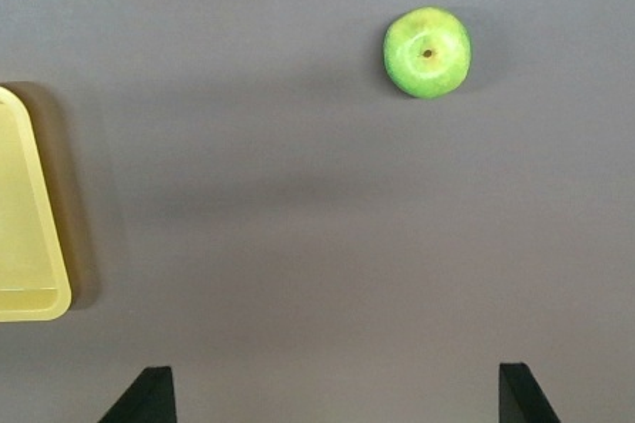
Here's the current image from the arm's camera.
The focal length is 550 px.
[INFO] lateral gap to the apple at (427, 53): right by 6.1 centimeters
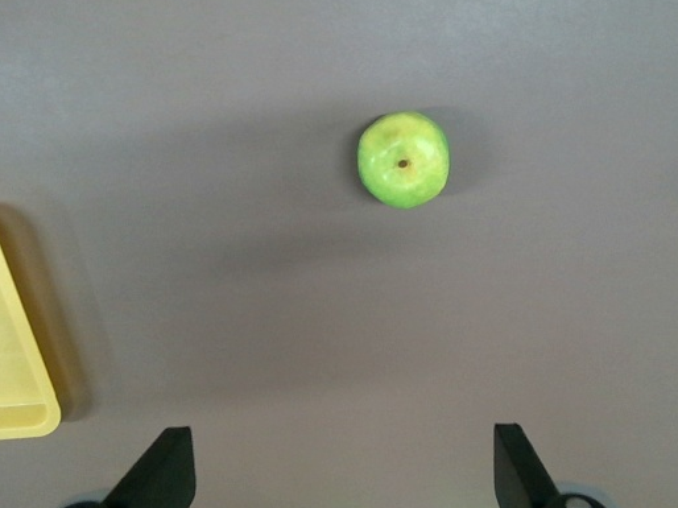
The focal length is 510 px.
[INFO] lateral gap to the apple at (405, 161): right by 3.6 centimeters
